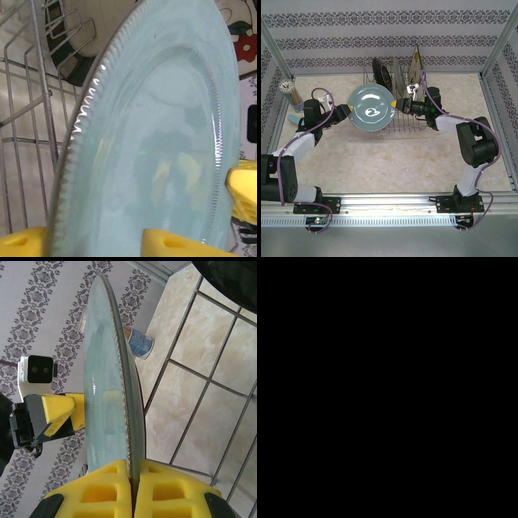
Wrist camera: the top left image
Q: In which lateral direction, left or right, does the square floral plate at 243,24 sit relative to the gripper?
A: right
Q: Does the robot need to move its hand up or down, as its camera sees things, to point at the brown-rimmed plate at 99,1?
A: up
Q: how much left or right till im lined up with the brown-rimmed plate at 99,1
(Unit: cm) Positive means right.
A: +0.3
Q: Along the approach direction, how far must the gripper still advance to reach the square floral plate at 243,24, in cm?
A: 33.9
